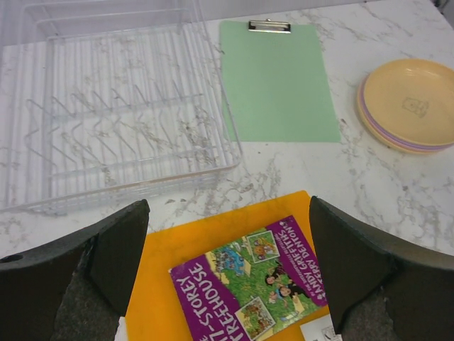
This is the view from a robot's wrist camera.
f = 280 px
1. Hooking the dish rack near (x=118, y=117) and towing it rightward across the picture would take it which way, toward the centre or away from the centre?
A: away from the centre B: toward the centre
B
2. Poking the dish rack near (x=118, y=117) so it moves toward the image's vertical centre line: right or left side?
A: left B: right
A
